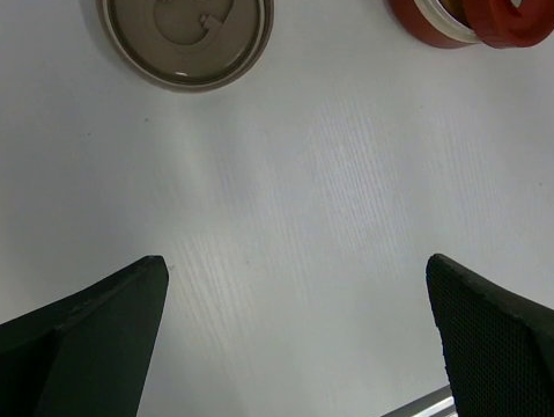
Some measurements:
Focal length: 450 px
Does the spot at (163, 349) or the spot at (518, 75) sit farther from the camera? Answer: The spot at (518, 75)
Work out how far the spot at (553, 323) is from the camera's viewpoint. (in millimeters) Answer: 87 mm
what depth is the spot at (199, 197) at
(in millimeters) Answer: 334 mm
